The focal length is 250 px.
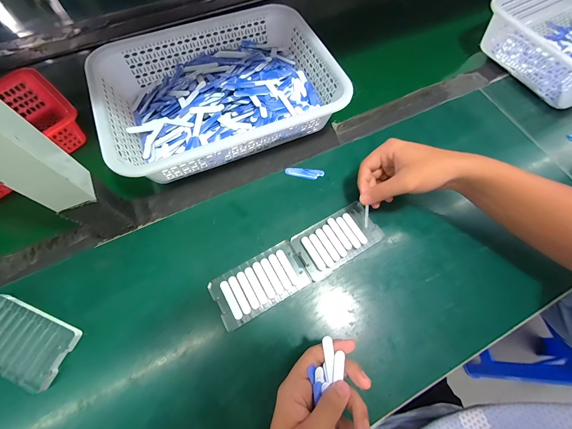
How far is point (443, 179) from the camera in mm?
305

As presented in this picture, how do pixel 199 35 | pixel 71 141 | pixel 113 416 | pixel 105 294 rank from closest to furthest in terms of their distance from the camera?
pixel 113 416, pixel 105 294, pixel 71 141, pixel 199 35

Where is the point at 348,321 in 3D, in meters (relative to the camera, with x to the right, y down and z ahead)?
(0.082, 0.139, 0.329)

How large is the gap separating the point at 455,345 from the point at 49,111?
0.736 metres

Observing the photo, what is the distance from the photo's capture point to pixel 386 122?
1.494 feet

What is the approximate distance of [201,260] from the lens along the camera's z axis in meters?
0.350

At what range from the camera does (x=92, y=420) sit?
0.280 meters

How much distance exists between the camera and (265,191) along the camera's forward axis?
394 millimetres

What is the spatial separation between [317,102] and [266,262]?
0.962ft

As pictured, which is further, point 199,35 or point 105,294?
point 199,35

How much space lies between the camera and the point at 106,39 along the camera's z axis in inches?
20.98

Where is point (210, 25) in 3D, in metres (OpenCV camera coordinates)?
(-0.130, -0.329, 0.440)

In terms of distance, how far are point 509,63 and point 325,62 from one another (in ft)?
1.300

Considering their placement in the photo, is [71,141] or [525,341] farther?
[525,341]

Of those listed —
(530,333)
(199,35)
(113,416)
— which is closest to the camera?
(113,416)

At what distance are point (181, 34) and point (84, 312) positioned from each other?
454 millimetres

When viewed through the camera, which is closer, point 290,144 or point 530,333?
point 290,144

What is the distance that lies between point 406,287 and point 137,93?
54.9 cm

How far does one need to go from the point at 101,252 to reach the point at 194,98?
280 millimetres

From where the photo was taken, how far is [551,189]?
0.282 metres

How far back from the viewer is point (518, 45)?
468 mm

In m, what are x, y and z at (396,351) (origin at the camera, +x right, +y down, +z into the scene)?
(0.139, 0.172, 0.319)

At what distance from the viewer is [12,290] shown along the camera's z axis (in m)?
0.329
